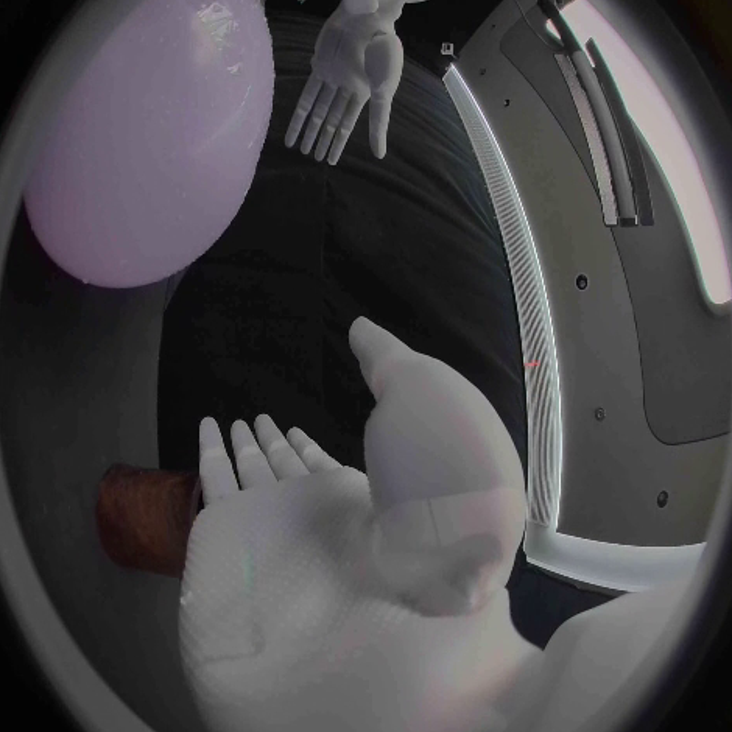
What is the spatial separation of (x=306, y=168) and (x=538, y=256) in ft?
4.802

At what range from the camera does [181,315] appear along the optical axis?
0.441 metres

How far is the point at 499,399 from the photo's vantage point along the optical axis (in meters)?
1.086

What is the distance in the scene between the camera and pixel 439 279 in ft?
3.026

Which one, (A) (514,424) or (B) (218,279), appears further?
(A) (514,424)

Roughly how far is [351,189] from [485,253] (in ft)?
3.081

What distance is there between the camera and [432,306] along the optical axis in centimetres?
87.6

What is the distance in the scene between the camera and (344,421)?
633 mm

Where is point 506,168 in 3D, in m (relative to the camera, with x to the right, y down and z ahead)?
(1.105, -1.222, 1.141)

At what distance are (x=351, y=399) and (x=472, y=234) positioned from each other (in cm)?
113.7

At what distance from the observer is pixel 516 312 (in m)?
1.284

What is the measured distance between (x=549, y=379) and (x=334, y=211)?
1463mm

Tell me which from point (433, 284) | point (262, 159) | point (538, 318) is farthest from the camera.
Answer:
point (538, 318)

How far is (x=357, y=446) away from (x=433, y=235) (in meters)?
0.862

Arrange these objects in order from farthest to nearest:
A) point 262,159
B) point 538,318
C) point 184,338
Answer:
point 538,318 > point 262,159 > point 184,338

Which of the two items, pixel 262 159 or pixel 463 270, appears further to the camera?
pixel 463 270

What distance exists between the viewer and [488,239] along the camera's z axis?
121.6 cm

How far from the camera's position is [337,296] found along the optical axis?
66.2cm

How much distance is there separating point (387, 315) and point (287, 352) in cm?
37.0

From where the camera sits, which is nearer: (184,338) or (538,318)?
(184,338)

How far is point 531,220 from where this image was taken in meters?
1.067

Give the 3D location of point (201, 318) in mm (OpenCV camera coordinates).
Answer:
(-455, -106, 469)

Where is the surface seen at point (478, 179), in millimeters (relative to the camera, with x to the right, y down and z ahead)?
(915, -1194, 1295)
